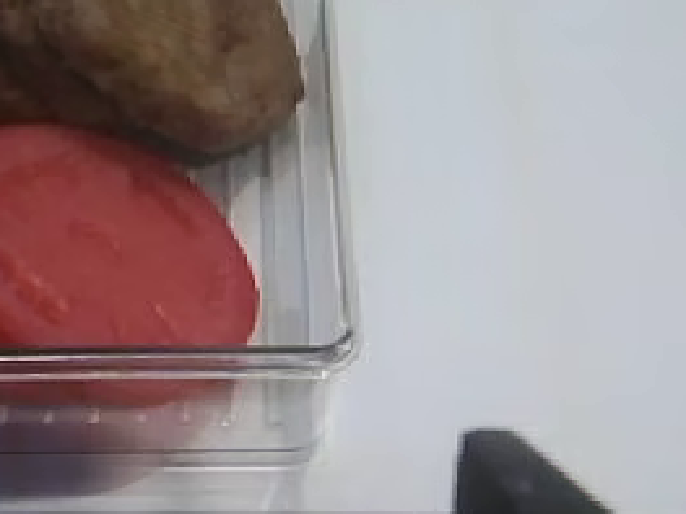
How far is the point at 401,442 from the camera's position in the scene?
0.308 meters

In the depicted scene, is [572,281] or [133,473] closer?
[133,473]

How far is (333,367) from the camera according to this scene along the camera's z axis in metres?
0.274

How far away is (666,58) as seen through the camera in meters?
0.394

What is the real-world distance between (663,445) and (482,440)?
20.7 centimetres

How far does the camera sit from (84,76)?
312mm

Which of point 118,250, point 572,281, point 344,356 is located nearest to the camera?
point 344,356

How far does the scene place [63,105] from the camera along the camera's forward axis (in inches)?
12.55

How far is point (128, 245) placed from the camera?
305 mm

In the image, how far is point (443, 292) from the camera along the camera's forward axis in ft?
1.100

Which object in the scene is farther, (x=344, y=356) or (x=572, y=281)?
(x=572, y=281)

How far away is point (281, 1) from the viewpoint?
0.397 meters

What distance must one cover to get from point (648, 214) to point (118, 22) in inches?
6.00

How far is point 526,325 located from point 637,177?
2.45 inches

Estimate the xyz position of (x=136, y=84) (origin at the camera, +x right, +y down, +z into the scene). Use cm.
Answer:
(-5.2, -4.3, 31.3)

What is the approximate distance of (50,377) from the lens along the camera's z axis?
0.259 m

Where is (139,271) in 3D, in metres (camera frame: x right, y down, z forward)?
(-0.049, 0.003, 0.301)

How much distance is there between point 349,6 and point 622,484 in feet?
0.571

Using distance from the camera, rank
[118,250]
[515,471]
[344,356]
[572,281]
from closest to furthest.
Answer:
[515,471], [344,356], [118,250], [572,281]

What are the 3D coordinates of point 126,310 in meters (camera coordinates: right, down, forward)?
(-0.050, 0.012, 0.289)

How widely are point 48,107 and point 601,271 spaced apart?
15.1 centimetres

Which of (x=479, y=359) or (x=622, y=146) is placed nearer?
(x=479, y=359)

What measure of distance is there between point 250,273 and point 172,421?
0.047 meters
